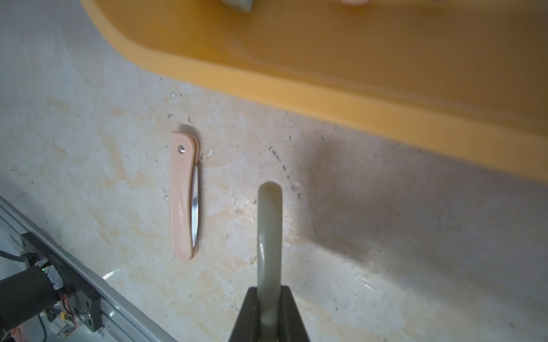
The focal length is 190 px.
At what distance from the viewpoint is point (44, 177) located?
0.853ft

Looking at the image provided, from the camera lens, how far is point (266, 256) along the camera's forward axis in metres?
0.079

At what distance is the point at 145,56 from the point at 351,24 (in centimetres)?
8.1

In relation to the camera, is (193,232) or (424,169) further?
(193,232)

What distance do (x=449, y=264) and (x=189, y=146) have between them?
0.159 metres

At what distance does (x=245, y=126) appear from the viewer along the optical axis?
120 millimetres

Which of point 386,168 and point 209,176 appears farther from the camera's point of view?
point 209,176

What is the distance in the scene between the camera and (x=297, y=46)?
92 mm

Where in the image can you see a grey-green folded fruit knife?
(268, 221)

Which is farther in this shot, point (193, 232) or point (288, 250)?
point (193, 232)

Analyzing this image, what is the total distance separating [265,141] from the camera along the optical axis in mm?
117

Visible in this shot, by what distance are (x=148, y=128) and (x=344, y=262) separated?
0.173 m

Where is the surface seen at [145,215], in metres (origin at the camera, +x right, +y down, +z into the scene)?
(-0.119, 0.034, 0.184)

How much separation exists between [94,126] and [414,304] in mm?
286

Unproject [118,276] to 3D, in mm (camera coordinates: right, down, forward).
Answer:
(-189, 114, 238)

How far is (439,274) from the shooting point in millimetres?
94

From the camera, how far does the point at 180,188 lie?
0.473 ft

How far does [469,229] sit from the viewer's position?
3.36 inches
